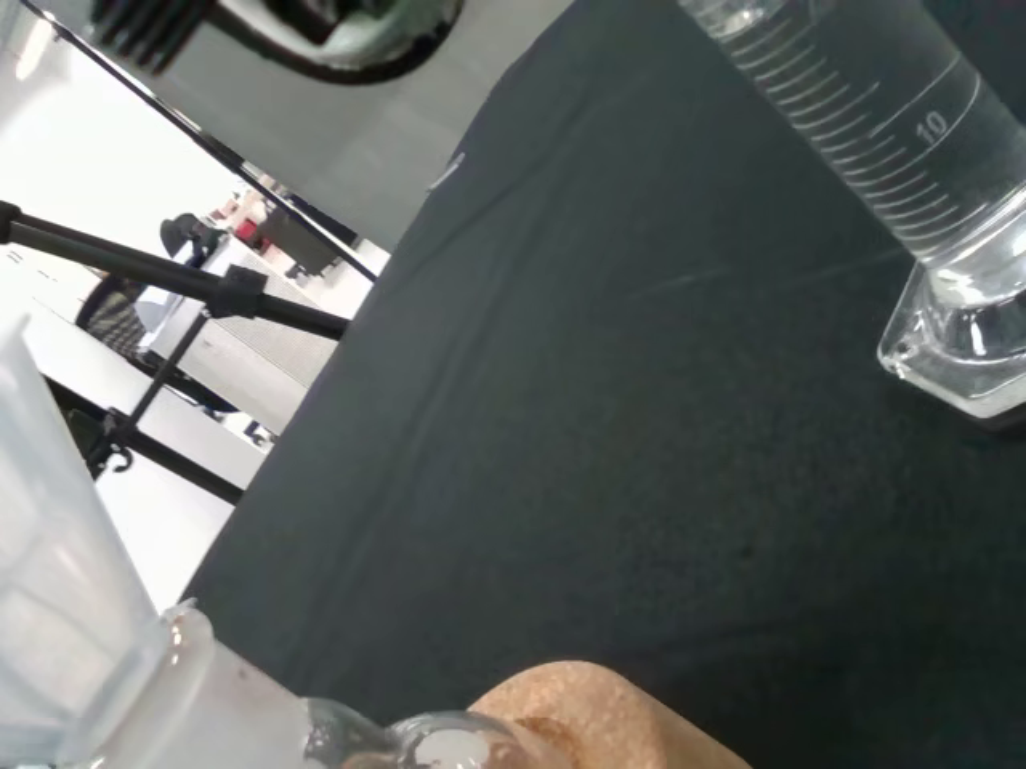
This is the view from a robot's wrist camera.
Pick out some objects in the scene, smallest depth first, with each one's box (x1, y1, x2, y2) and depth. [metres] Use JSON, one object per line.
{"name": "clear plastic funnel", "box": [0, 319, 156, 766], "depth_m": 0.112}
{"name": "glass graduated cylinder", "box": [680, 0, 1026, 308], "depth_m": 0.148}
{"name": "black tripod", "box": [0, 202, 348, 505], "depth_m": 0.764}

